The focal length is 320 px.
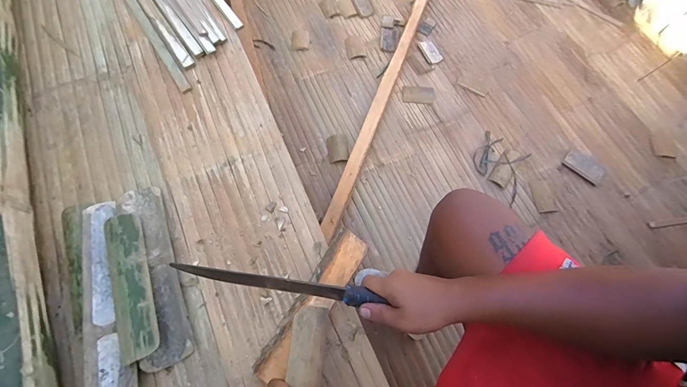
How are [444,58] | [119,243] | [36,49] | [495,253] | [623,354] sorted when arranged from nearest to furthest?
[623,354] < [495,253] < [119,243] < [36,49] < [444,58]

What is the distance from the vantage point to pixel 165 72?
2.233ft

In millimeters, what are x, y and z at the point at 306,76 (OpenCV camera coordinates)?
(-145, -460, 1260)

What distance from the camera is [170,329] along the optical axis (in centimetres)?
48.9

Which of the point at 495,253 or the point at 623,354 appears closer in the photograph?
the point at 623,354

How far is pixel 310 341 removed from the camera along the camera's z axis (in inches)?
15.79

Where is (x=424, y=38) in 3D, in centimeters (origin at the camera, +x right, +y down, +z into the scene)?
(33.6, -63.9, 132.4)

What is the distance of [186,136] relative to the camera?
2.061ft

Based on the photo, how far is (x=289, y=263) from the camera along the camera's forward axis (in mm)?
545

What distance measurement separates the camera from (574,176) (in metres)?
1.10

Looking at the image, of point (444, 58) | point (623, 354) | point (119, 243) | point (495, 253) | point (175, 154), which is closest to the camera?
point (623, 354)

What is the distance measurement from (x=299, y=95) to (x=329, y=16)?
405 millimetres

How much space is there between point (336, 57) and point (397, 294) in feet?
3.70

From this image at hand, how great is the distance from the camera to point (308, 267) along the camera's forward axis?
543 mm

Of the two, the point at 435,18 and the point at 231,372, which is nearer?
the point at 231,372

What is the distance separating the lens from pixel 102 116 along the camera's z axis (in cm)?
63.9

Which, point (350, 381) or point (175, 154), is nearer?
point (350, 381)

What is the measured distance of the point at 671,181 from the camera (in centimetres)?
110.1

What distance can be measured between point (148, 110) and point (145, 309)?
39.3 cm

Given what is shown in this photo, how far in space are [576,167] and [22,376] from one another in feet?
4.72

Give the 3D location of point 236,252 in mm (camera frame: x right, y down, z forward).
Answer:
(-183, 101, 550)

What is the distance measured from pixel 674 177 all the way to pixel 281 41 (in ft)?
4.98

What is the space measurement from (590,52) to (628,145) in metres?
0.43
